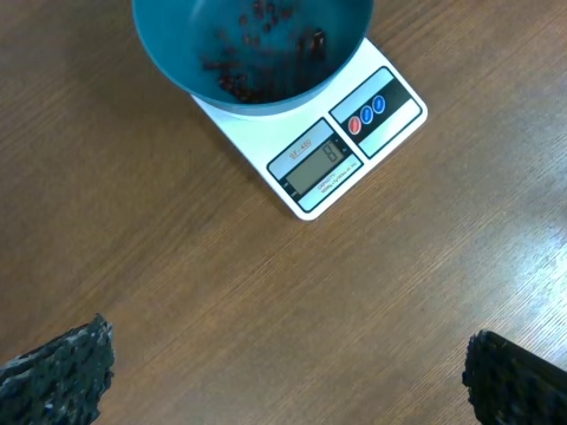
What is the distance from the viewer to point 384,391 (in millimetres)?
327

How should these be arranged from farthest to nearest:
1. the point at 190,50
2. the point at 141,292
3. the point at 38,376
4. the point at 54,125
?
the point at 54,125
the point at 141,292
the point at 190,50
the point at 38,376

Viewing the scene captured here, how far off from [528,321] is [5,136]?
511 millimetres

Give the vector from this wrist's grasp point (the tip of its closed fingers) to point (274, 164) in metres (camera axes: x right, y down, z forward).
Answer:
(-0.010, -0.075, 0.238)

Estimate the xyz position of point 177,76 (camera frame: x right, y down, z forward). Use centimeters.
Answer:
(-7.8, -10.1, 28.5)

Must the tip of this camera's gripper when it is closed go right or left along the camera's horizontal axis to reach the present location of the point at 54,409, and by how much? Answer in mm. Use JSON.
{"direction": "left", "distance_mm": 47}

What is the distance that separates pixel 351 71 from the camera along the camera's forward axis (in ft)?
1.110

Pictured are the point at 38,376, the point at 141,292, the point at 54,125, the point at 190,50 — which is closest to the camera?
the point at 38,376

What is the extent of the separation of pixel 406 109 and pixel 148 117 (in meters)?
0.239

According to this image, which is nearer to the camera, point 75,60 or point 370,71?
point 370,71

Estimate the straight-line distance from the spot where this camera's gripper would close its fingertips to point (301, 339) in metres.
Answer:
0.252

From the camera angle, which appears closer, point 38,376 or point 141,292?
point 38,376

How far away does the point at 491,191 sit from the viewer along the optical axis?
34.3 cm

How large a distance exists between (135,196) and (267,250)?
132mm

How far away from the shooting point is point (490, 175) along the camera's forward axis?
345 millimetres

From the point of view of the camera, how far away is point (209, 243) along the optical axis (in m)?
0.349

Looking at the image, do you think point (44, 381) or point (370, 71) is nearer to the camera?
point (44, 381)

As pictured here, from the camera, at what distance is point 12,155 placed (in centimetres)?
36.7

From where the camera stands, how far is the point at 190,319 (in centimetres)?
34.1

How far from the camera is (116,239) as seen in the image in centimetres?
35.3

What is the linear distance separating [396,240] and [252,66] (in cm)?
19.7

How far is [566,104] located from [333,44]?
9.12 inches

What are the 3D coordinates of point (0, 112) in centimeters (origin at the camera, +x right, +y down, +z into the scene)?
(-27.0, -9.6, 37.3)

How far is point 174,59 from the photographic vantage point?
0.297m

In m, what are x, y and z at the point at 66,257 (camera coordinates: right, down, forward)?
(-0.197, 0.041, 0.353)

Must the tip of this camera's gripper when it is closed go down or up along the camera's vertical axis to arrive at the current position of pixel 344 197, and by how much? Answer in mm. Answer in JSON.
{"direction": "up", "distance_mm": 47}

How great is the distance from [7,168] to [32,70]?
3.87 inches
